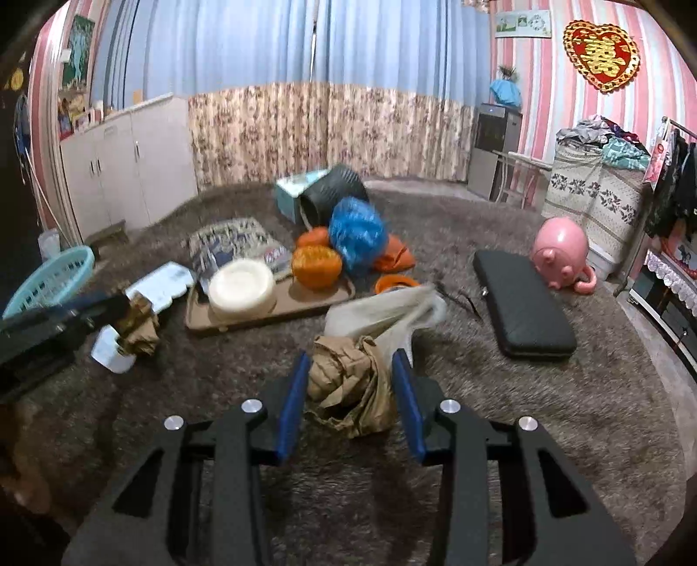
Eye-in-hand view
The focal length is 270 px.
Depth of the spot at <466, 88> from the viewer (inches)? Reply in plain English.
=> The spot at <466, 88> sits 79.3 in from the camera.
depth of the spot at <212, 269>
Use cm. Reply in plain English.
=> Seen from the camera, the spot at <212, 269> lies at a depth of 23.5 cm.
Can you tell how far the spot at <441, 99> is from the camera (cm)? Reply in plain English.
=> Looking through the camera, the spot at <441, 99> is about 207.2 cm away.
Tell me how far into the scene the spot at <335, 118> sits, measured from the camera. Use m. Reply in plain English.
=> The spot at <335, 118> sits 2.002 m from the camera.
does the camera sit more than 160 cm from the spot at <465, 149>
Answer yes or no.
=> yes
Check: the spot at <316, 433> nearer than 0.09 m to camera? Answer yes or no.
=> no
